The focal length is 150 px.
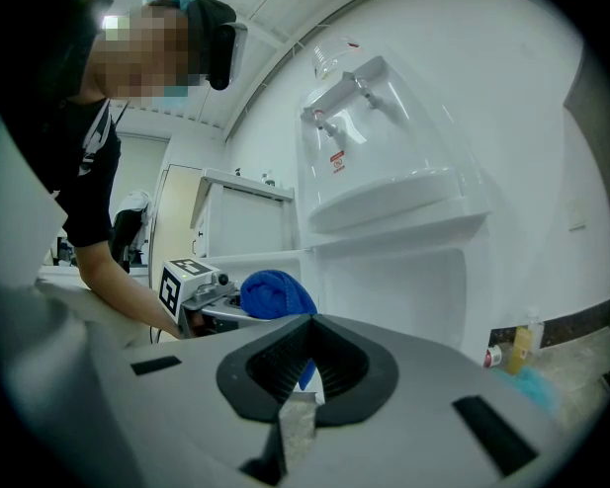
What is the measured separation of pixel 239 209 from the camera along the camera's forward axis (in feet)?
2.28

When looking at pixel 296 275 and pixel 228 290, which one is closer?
pixel 228 290

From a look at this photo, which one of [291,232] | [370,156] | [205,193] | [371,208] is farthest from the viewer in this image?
[291,232]

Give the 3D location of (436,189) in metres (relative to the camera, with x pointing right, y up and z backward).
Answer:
(0.140, 0.059, -0.122)

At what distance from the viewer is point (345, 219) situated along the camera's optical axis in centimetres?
20.7

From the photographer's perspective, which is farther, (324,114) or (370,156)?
(324,114)

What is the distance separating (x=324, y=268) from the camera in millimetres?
302

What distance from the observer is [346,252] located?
267 millimetres

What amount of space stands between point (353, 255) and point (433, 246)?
12.9 centimetres

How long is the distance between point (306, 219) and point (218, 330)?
0.23 meters

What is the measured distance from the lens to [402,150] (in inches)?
7.06

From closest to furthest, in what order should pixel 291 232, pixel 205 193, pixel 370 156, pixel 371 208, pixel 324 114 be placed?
pixel 371 208 < pixel 370 156 < pixel 324 114 < pixel 205 193 < pixel 291 232

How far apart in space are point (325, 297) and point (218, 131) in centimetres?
334.5

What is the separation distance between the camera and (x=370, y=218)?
18.6cm

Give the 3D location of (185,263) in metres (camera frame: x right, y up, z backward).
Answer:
(-0.185, -0.030, -0.196)

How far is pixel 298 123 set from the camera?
0.34 meters

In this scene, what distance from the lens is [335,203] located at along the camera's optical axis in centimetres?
19.8

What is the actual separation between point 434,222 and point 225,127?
334.3cm

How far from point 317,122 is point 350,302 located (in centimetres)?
36.5

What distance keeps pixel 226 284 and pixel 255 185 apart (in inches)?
25.49

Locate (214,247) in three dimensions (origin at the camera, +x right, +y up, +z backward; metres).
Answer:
(-0.387, -0.015, -0.581)

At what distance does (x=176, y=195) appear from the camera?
5.324ft

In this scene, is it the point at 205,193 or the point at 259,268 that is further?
the point at 205,193
